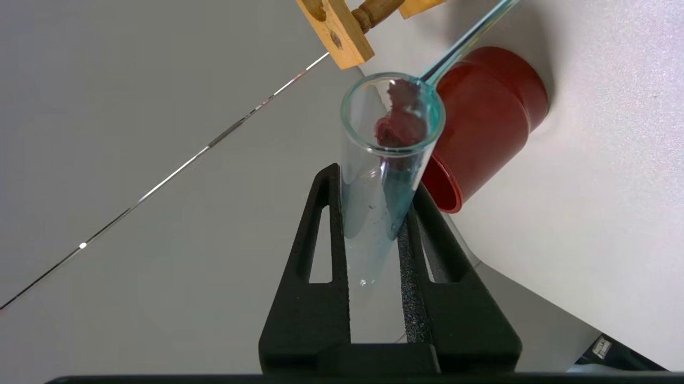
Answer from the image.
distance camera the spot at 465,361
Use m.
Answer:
0.065 meters or so.
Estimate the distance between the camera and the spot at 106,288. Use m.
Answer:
I'd say 0.391 meters.
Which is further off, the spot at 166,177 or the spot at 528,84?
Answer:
It's the spot at 166,177.
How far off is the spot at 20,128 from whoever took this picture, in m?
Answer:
0.331 meters, roughly.
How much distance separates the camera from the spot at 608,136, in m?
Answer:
0.205 meters.
